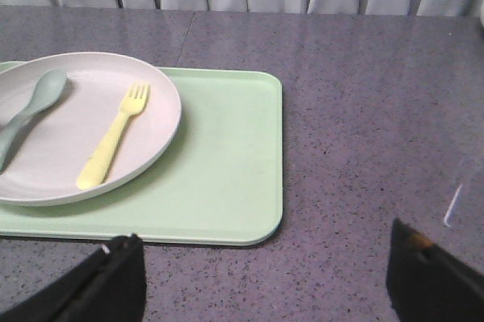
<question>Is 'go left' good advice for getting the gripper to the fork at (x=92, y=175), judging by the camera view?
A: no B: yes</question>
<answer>B</answer>
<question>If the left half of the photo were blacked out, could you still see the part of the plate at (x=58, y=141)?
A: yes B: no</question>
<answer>B</answer>
